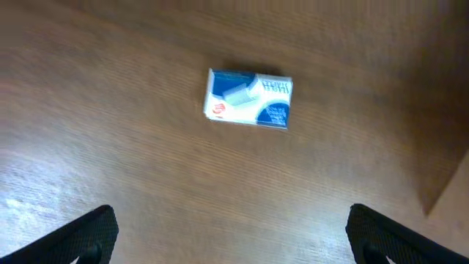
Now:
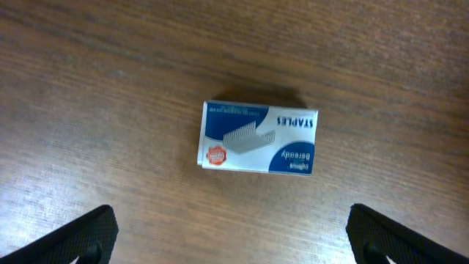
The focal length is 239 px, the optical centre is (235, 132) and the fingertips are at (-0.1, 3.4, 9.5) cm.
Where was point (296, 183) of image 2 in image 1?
[277, 136]
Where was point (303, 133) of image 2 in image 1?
[281, 94]
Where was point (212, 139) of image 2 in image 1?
[215, 95]
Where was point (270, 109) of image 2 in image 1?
[257, 75]
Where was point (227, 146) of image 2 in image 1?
[226, 101]
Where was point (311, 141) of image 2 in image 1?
[288, 101]
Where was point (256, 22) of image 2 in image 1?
[251, 16]
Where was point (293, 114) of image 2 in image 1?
[274, 79]
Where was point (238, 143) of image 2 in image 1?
[234, 99]
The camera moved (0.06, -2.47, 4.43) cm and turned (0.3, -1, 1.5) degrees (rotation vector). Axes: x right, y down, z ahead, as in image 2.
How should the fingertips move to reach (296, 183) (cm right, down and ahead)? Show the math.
In image 1: (277, 136)
Lens distortion: small
Without the rotation = (277, 136) rotated by (-0.3, 1, -1.5) degrees = (281, 136)
Disparity in y = 136 - 183 = -47 px
Pixels from centre = 136 - 132 = 4 px
Depth = (focal length * move down - pixels from centre * move ahead) / disparity = (239 * (-2.47) - 4 * 4.43) / (-47) = (-590.33 - 17.72) / (-47) = -608.05 / (-47) = 12.9 cm
Right of the camera = (x - centre x) * depth / focal length = (296 - 235) * 12.9 / 239 = 3.3 cm
Down from the camera = (y - centre y) * depth / focal length = (183 - 132) * 12.9 / 239 = 2.8 cm
From the fingertips = (right, down, depth) - fingertips = (3.3, 2.8, 12.9) - (-0.1, 3.4, 9.5) = (3.4, -0.6, 3.4) cm
Would the fingertips close on that exact spot? no
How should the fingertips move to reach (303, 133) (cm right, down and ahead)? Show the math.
In image 1: (281, 94)
Lens distortion: small
Without the rotation = (281, 94) rotated by (-0.3, 1, -1.5) degrees = (284, 94)
Disparity in y = 94 - 133 = -39 px
Pixels from centre = 94 - 132 = -38 px
Depth = (focal length * move down - pixels from centre * move ahead) / disparity = (239 * (-2.47) - (-38) * 4.43) / (-39) = (-590.33 - (-168.34)) / (-39) = -421.99 / (-39) = 10.8 cm
Right of the camera = (x - centre x) * depth / focal length = (303 - 235) * 10.8 / 239 = 3.1 cm
Down from the camera = (y - centre y) * depth / focal length = (133 - 132) * 10.8 / 239 = 0.0 cm
From the fingertips = (right, down, depth) - fingertips = (3.1, 0.0, 10.8) - (-0.1, 3.4, 9.5) = (3.2, -3.4, 1.3) cm
Would the fingertips close on that exact spot? no
